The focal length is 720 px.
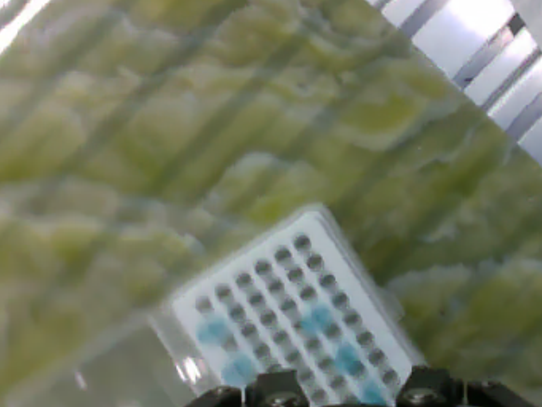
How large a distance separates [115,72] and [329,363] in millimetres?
194

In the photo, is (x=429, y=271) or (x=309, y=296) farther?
(x=429, y=271)

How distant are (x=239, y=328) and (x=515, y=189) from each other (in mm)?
164

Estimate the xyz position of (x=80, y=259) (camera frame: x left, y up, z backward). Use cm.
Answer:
(10.2, -3.0, -40.9)

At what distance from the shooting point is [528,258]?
1.239ft

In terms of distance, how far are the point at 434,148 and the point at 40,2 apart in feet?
0.743

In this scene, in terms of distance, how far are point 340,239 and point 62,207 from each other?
0.523 ft

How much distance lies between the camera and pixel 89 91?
40.3 cm

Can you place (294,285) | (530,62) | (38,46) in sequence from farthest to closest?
(38,46)
(530,62)
(294,285)

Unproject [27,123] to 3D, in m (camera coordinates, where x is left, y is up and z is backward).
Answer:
(0.130, 0.044, -0.409)

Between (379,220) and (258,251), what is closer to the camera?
(258,251)

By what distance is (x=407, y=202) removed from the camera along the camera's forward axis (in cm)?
38.5

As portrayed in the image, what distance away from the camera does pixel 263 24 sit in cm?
38.9

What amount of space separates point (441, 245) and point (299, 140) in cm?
9.6

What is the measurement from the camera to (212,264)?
40.1 cm

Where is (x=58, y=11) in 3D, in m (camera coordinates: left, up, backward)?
(0.113, 0.103, -0.403)

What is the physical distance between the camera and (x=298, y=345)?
338mm

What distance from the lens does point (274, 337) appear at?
34.1 centimetres

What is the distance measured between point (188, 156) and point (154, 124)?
2.5cm

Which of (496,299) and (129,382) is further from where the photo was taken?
(129,382)

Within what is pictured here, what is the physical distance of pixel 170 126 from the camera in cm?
39.9

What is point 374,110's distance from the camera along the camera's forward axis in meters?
0.384

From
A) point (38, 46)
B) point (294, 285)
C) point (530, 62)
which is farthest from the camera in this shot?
point (38, 46)
